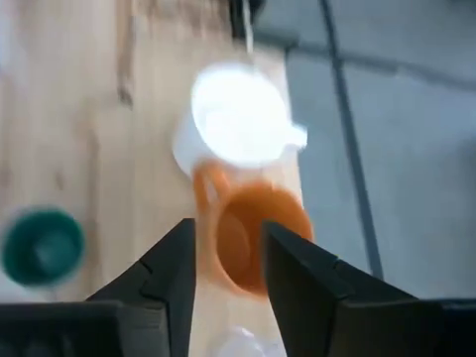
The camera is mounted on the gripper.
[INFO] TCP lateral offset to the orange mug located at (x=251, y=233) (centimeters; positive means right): 3.2
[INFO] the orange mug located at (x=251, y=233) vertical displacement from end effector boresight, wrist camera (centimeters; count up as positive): -9.6
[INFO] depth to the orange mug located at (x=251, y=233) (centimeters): 29.4
